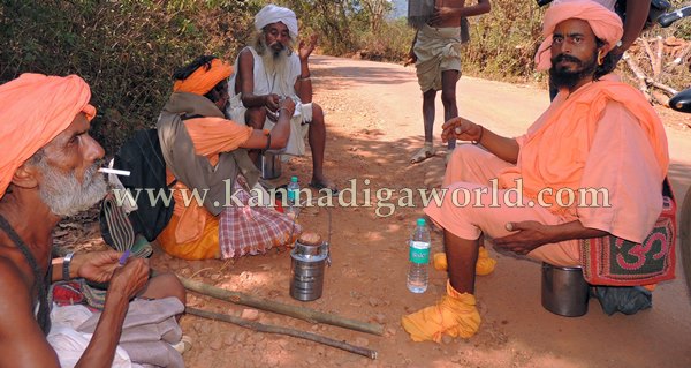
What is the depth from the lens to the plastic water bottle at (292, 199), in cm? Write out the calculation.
Opposite edges: (293, 175), (293, 218)
True span across the view ≈ 35.5 cm
Span in the image = 218 - 175 = 43 px
Focal length ≈ 580 px
Distance from the camera = focal length · true span / span in the image = 580 · 35.5 / 43 = 478.8 cm
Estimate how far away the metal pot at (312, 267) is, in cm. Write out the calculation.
Opposite edges: (310, 243), (308, 301)
True span across the view ≈ 34.6 cm
Span in the image = √((310 - 308)² + (301 - 243)²) = 58 px
Distance from the camera = focal length · true span / span in the image = 580 · 34.6 / 58 = 346.0 cm
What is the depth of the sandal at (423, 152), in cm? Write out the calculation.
Opposite edges: (432, 142), (413, 163)
True span across the view ≈ 31.3 cm
Span in the image = √((432 - 413)² + (163 - 142)²) = 28 px
Distance from the camera = focal length · true span / span in the image = 580 · 31.3 / 28 = 648.4 cm
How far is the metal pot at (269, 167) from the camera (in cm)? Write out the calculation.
Opposite edges: (271, 151), (271, 180)
True span across the view ≈ 28.6 cm
Span in the image = 180 - 151 = 29 px
Distance from the camera = focal length · true span / span in the image = 580 · 28.6 / 29 = 572.0 cm
